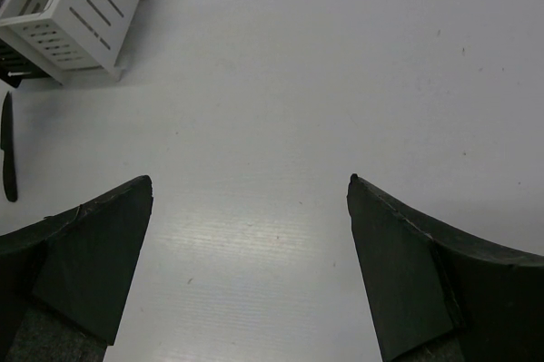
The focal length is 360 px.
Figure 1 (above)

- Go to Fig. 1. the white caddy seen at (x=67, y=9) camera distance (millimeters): 435
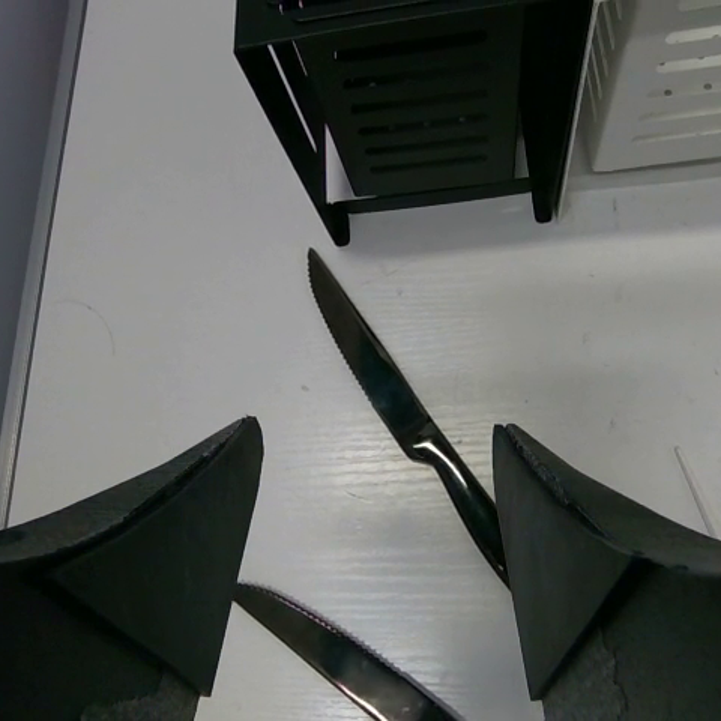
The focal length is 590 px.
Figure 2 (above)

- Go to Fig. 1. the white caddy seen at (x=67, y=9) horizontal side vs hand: left
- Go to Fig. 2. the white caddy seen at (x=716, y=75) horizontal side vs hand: right
